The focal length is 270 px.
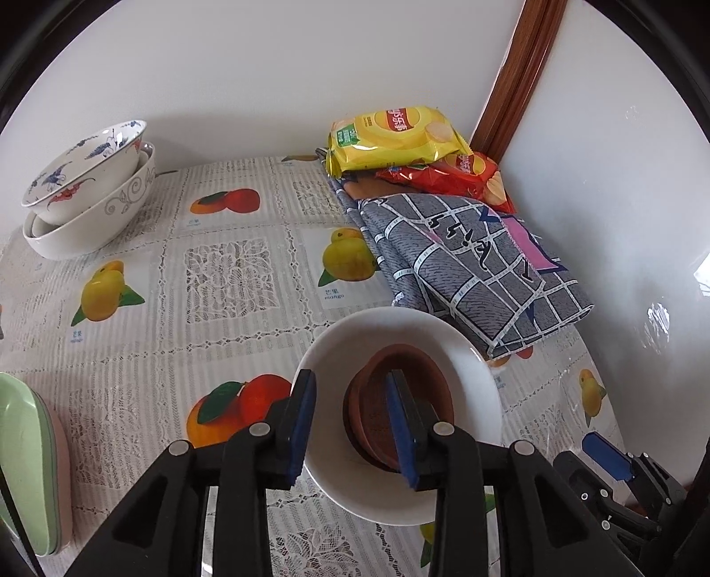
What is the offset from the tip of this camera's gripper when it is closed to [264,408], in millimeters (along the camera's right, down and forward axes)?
(-58, 33, 40)

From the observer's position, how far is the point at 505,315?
17.5cm

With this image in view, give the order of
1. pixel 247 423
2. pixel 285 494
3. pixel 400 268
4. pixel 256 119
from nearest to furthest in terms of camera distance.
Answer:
pixel 285 494 → pixel 247 423 → pixel 400 268 → pixel 256 119

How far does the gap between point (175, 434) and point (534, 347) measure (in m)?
0.344

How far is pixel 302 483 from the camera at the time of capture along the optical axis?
14.8 cm

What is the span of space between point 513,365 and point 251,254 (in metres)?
0.274

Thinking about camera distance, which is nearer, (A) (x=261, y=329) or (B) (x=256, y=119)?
(A) (x=261, y=329)

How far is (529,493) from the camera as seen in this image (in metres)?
0.046

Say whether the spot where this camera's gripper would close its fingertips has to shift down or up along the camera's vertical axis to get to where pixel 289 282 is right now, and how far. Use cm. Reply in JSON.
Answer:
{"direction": "up", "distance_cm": 5.8}

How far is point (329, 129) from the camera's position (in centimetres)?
37.2

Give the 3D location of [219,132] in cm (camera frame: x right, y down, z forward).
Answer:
(-19.2, -26.0, 30.5)

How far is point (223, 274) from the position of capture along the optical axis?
0.222 m

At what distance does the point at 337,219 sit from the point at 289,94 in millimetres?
225

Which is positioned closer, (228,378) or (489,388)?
(489,388)

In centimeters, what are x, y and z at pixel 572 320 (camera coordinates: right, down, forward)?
(27.0, 1.4, 25.1)

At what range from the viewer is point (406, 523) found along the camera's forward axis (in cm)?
9.6

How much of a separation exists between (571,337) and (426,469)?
1.150ft

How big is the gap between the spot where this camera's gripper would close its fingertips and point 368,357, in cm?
3.4

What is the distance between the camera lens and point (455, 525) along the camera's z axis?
0.042 m

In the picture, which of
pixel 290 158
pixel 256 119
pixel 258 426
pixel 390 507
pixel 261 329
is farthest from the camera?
pixel 290 158

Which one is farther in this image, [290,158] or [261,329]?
[290,158]

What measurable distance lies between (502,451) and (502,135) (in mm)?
603

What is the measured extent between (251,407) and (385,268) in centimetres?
16.5

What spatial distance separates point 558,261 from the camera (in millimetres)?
295

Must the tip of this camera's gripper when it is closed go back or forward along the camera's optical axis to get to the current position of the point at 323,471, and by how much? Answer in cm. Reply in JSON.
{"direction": "back", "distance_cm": 2.2}

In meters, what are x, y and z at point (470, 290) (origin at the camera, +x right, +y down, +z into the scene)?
(0.088, -0.014, 0.187)

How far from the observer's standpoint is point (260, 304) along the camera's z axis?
215 millimetres
